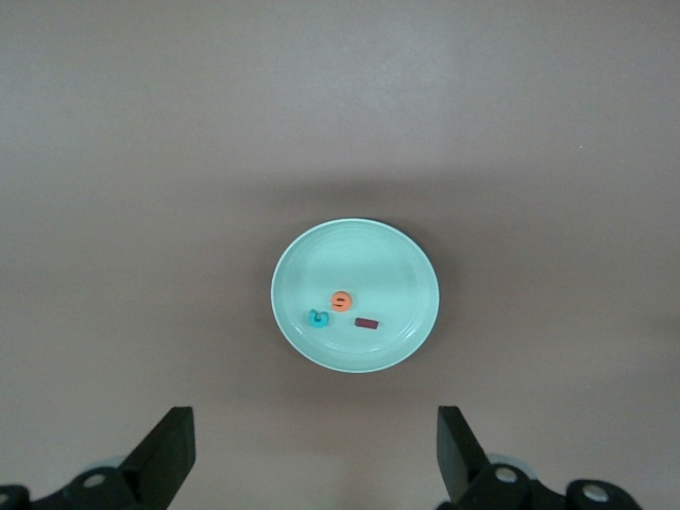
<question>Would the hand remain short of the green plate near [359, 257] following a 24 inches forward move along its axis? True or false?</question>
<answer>false</answer>
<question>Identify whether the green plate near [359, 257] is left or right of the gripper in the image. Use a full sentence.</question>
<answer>To line up with the green plate near [359, 257], the gripper must shift right.</answer>
